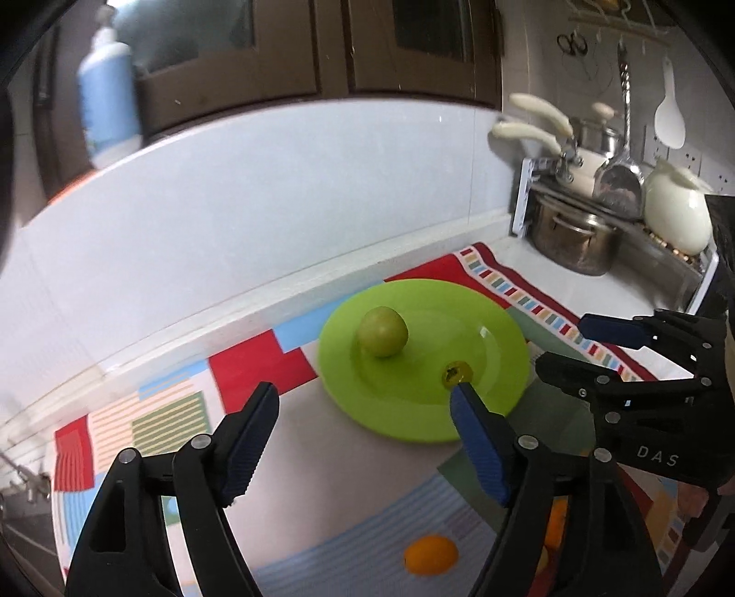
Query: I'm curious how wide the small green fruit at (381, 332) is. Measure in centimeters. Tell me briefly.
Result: 4.8 centimeters wide.
